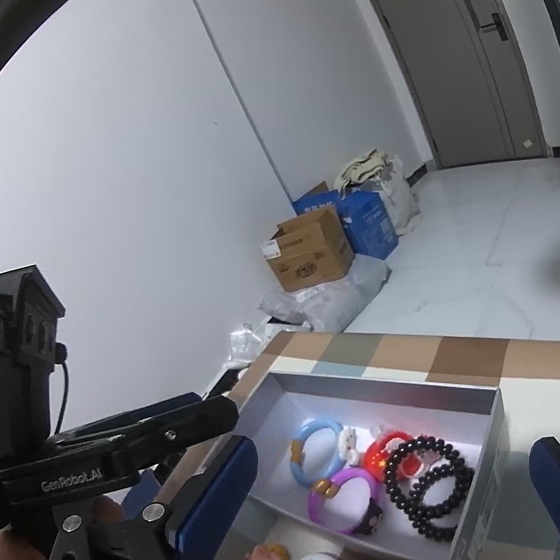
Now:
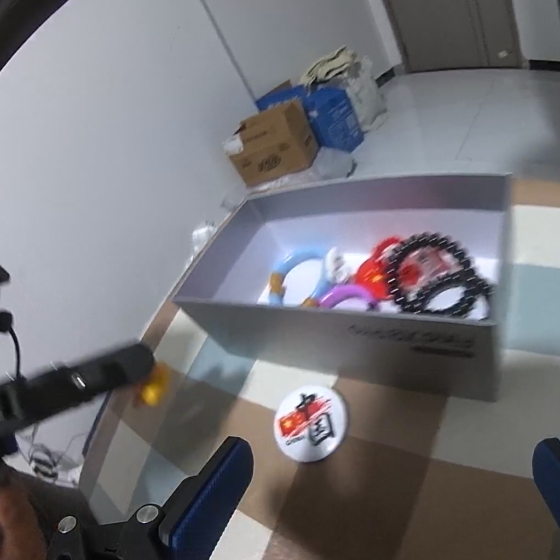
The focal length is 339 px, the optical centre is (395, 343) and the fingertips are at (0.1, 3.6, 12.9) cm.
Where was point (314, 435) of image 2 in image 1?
out of view
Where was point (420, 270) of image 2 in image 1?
[419, 461]
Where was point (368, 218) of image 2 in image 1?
[377, 408]
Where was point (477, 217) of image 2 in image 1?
[469, 417]
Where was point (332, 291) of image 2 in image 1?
[342, 471]
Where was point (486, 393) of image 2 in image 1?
out of view
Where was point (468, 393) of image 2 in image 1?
out of view
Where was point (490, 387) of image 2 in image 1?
out of view
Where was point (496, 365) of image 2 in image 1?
out of view
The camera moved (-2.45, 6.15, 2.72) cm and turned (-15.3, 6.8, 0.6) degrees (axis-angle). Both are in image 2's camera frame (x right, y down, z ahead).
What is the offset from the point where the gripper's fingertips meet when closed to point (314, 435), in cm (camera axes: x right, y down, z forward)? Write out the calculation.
Same point in image 1: out of view, so can't triangulate
Depth by eye ≈ 16.3 cm
Right of the camera ≈ -4.1 cm
Down from the camera ≈ 4.6 cm
From the fingertips = (right, down, depth) − fingertips = (-4.1, 4.6, 16.3) − (0.1, 3.6, 12.9) = (-4.2, 1.0, 3.4) cm
Would the fingertips close on that exact spot? no
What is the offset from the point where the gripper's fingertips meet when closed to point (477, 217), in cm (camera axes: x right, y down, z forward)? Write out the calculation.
Same point in image 1: (469, 417)
Lens distortion: too large to triangulate
Depth by eye ≈ 17.8 cm
Right of the camera ≈ 4.7 cm
Down from the camera ≈ -7.1 cm
From the fingertips = (right, down, depth) − fingertips = (4.7, -7.1, 17.8) − (0.1, 3.6, 12.9) = (4.6, -10.7, 4.9) cm
Would the fingertips close on that exact spot? no
